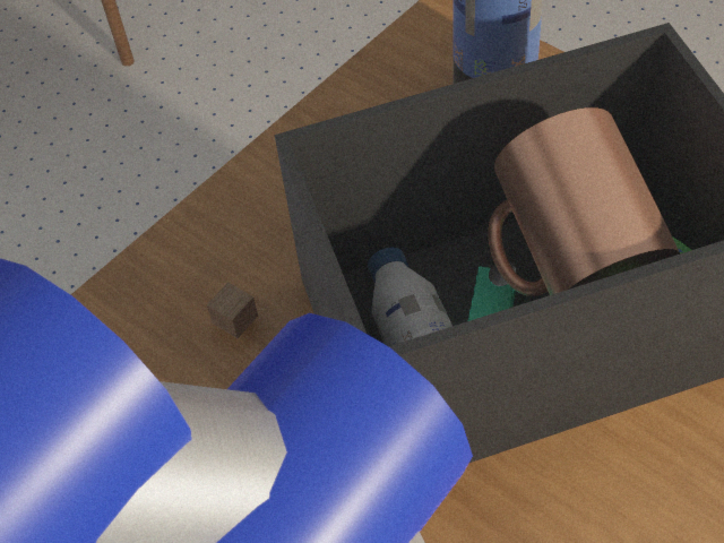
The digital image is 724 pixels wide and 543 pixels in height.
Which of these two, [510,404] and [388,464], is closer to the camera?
[388,464]

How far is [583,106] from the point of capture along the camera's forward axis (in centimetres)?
82.7

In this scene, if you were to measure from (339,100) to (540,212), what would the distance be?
337mm

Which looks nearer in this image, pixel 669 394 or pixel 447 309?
pixel 669 394

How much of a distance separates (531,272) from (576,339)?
0.612 ft

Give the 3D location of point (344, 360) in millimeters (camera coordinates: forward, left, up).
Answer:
(423, 7, -34)

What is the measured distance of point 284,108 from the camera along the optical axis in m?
2.248

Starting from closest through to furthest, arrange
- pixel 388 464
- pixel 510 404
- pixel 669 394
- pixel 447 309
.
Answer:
pixel 388 464
pixel 510 404
pixel 669 394
pixel 447 309

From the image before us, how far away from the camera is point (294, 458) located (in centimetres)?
39.9

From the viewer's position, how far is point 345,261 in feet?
2.887

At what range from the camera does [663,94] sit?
823mm

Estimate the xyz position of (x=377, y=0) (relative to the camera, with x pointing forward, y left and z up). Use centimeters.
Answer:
(243.0, -3.4, 60.0)

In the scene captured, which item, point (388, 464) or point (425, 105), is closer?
point (388, 464)

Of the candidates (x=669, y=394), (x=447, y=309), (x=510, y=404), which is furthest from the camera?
(x=447, y=309)

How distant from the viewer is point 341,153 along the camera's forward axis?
2.563 ft

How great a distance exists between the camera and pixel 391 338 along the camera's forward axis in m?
0.802

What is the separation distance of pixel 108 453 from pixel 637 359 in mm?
482

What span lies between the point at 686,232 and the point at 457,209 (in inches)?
7.04

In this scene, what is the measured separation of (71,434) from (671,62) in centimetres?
59.1

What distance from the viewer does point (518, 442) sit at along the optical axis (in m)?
0.786

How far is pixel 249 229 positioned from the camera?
0.929 metres

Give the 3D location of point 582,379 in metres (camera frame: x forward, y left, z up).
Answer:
(0.742, -0.149, -0.073)

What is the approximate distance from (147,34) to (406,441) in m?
2.139
